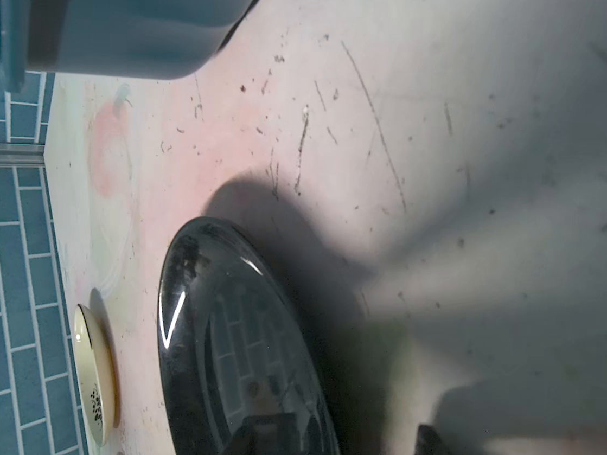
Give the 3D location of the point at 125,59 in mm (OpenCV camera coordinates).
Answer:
(-62, -55, 135)

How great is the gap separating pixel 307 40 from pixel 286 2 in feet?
0.059

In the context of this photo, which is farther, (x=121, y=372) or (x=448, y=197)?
(x=121, y=372)

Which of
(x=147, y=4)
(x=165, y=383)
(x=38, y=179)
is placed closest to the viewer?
(x=147, y=4)

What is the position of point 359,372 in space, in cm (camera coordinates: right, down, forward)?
(1.8, 4.2, 11.2)

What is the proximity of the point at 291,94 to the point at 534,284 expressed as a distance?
3.65 inches

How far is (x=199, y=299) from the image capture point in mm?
178

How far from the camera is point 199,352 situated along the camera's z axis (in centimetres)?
18.8

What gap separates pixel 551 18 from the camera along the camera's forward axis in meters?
0.066

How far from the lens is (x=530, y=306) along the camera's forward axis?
73 mm

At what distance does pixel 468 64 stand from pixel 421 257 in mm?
43

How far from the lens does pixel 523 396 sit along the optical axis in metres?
0.075

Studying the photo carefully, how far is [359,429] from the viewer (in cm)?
11.4

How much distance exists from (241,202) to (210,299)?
45mm

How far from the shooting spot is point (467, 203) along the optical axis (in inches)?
3.21

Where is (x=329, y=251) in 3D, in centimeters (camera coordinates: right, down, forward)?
(0.9, 0.8, 11.8)

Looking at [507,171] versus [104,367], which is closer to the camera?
[507,171]

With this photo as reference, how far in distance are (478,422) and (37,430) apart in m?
0.841

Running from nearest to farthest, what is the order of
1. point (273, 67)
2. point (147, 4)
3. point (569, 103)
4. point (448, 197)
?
point (569, 103) → point (448, 197) → point (147, 4) → point (273, 67)

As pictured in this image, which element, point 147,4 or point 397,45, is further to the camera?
point 147,4

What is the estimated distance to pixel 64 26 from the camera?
0.107m

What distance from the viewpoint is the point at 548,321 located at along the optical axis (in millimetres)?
70
